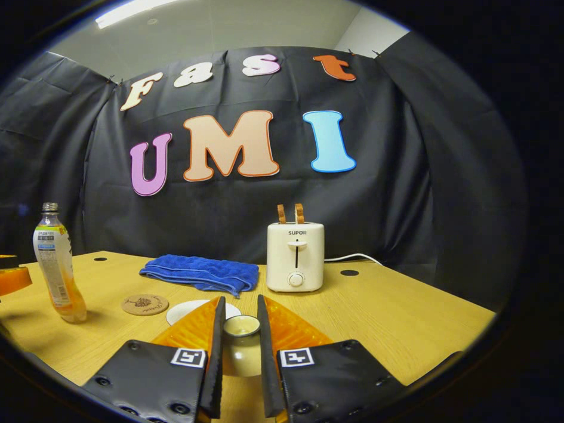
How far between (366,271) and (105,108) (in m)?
1.69

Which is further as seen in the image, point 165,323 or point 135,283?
point 135,283

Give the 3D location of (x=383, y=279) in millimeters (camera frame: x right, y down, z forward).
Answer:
(288, 203, 447)

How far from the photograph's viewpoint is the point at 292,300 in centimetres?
36.3

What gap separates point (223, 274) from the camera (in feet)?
1.50

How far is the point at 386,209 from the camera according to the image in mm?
648

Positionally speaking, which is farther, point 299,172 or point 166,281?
point 299,172

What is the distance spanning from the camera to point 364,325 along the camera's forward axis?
0.773 ft

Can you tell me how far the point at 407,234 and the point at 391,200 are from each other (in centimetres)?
16.2

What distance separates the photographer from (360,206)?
0.66 metres

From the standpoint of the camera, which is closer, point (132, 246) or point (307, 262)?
point (307, 262)

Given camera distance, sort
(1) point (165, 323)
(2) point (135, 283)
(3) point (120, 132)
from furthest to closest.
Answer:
1. (3) point (120, 132)
2. (2) point (135, 283)
3. (1) point (165, 323)

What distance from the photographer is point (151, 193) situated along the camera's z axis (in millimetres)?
692

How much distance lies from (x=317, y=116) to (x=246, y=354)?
879 mm

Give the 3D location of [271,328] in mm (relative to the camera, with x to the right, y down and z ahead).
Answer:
(-3, 76, 93)

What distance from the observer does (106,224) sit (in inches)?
25.55

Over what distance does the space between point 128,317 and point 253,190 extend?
0.62m

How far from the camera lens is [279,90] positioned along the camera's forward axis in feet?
2.47

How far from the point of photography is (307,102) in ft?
2.47

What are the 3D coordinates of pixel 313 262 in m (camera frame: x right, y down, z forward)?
(0.071, 0.122, 0.400)

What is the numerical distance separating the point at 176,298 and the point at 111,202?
0.74 meters

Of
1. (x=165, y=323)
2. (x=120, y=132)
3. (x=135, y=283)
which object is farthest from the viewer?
(x=120, y=132)

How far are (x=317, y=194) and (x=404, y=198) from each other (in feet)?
1.13
